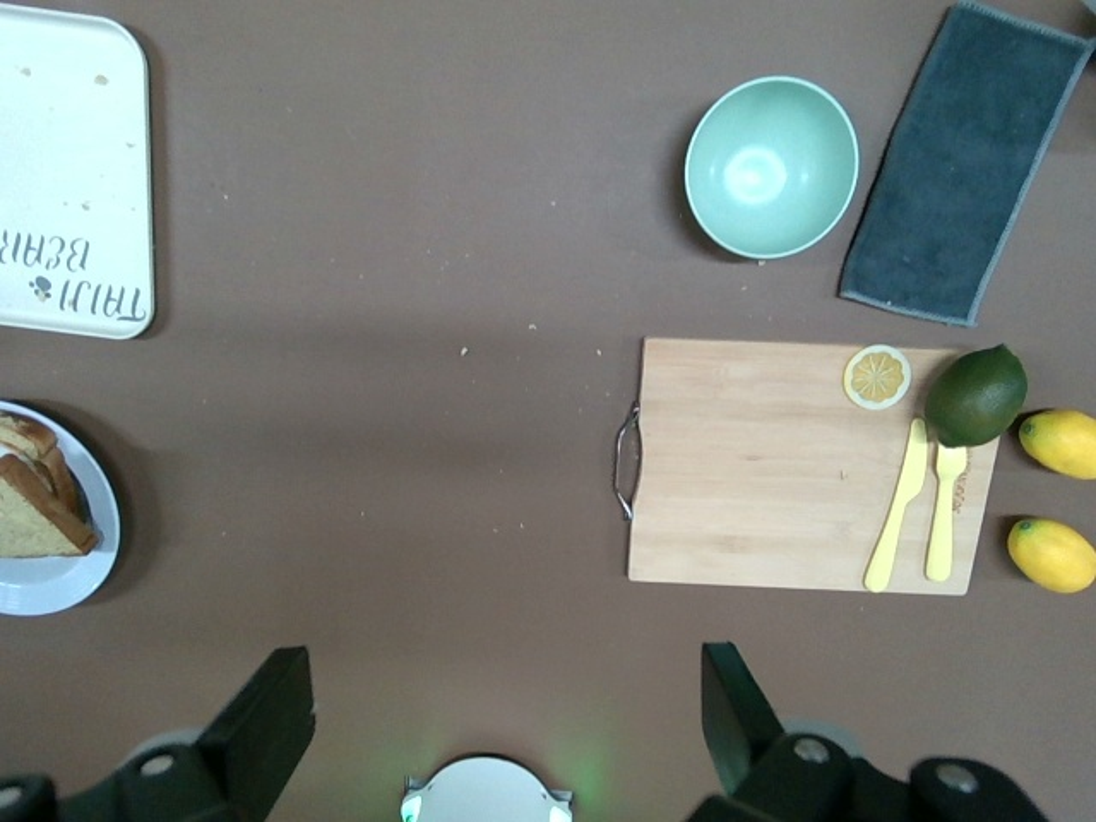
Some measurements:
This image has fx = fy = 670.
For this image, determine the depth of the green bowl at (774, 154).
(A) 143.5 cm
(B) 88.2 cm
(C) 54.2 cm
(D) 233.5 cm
(C) 54.2 cm
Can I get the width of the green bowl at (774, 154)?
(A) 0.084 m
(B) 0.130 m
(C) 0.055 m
(B) 0.130 m
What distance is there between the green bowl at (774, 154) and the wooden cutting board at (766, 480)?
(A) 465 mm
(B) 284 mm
(B) 284 mm
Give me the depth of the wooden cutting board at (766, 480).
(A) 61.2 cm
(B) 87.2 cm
(A) 61.2 cm
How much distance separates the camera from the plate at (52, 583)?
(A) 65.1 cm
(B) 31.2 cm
(A) 65.1 cm
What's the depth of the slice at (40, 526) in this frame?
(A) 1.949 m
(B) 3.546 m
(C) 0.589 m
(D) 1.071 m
(C) 0.589 m
